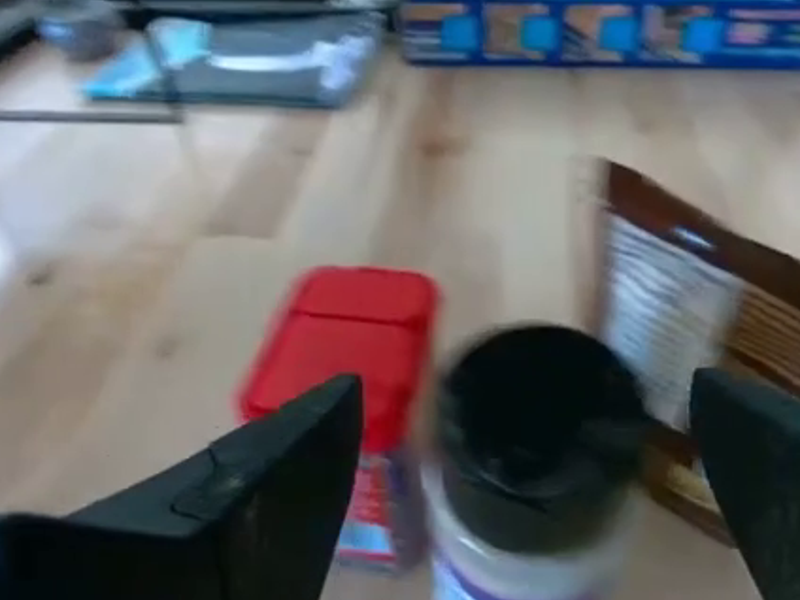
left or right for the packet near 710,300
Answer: right
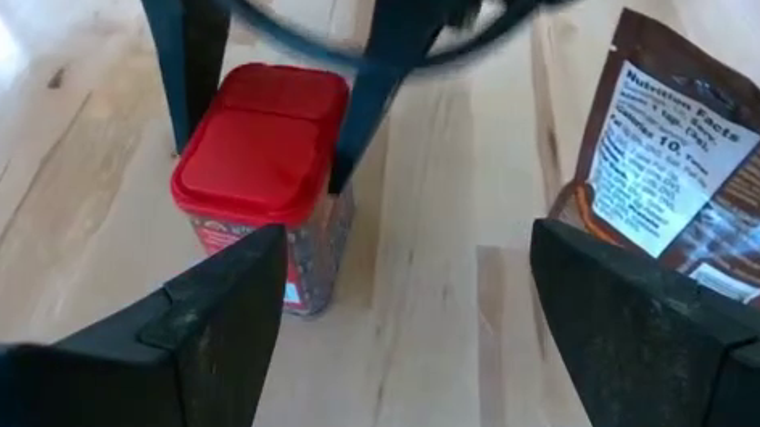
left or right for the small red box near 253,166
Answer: left
